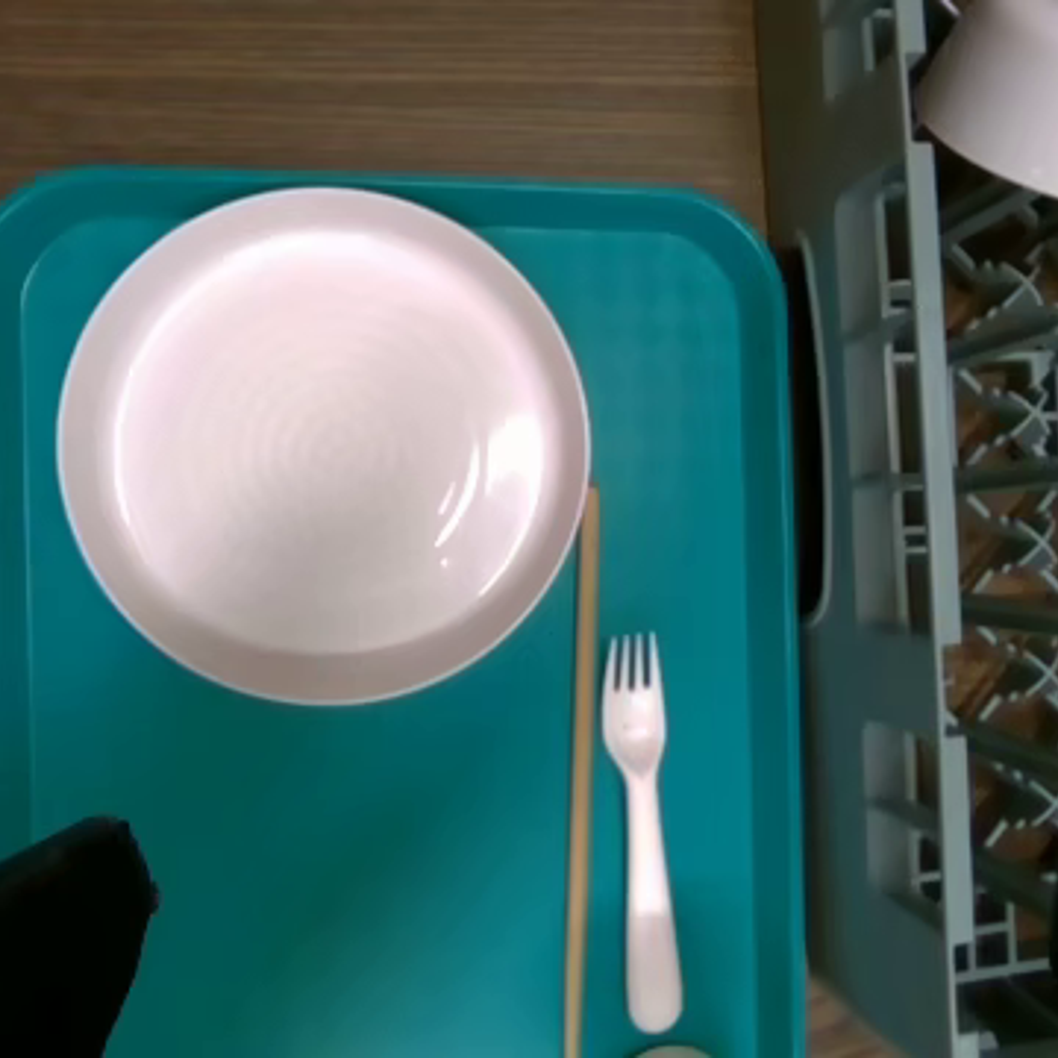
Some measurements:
Query: Which vertical rule-of-thirds line is the plate near 321,412 farther from: left or right?
Result: Right
Query: If you push the plate near 321,412 toward the centre of the photo, on which side of it are you, left or right?
Result: Left
